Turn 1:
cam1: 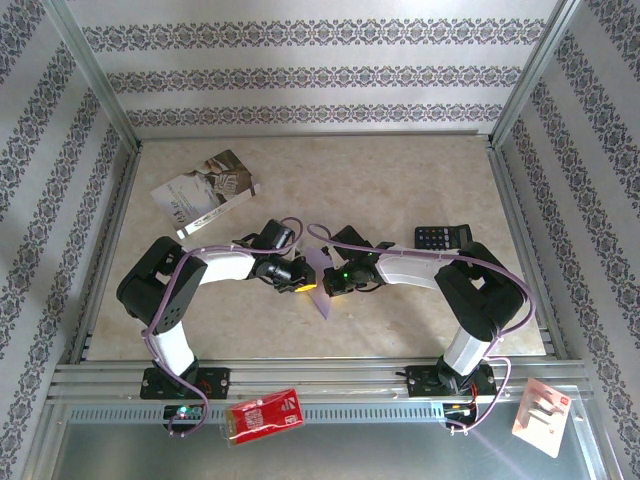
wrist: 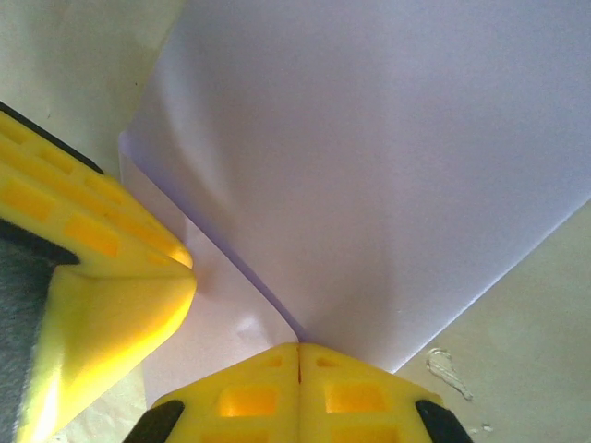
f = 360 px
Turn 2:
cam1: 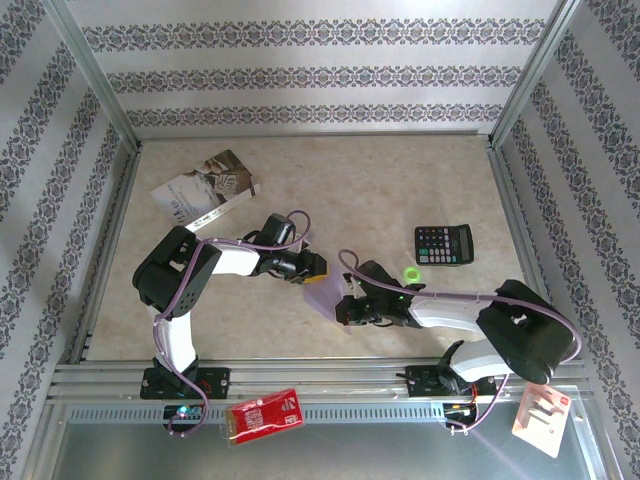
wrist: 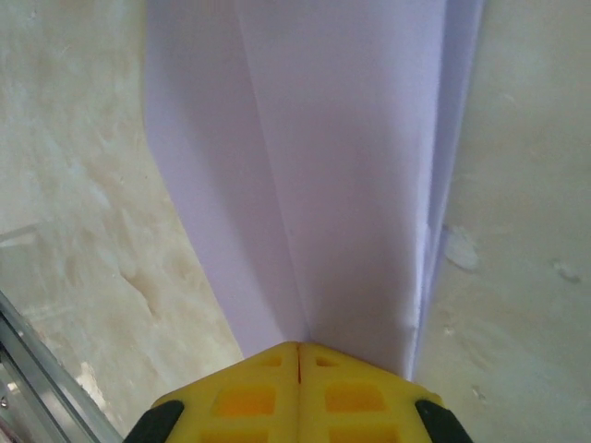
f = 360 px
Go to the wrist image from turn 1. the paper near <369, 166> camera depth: 0.080 m
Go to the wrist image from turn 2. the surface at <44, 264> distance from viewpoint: 0.196 m
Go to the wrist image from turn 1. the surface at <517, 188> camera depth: 0.069 m
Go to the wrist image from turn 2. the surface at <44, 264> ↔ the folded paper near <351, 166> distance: 0.194 m
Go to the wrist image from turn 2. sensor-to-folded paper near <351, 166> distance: 0.077 m
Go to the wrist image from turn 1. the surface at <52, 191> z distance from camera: 0.069 m
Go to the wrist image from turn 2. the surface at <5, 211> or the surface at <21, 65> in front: the surface at <21, 65>
